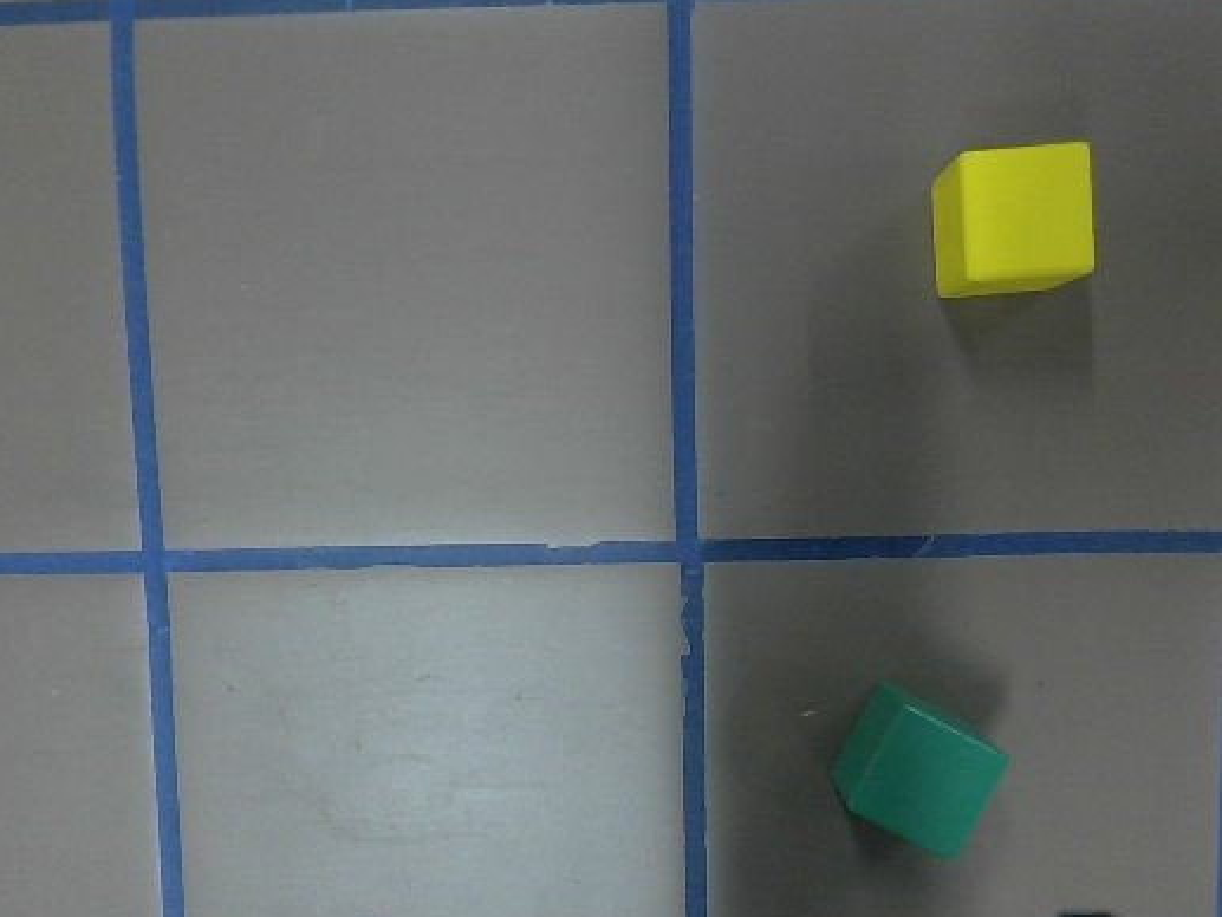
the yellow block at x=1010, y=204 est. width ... 6 cm.
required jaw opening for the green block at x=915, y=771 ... 6 cm.
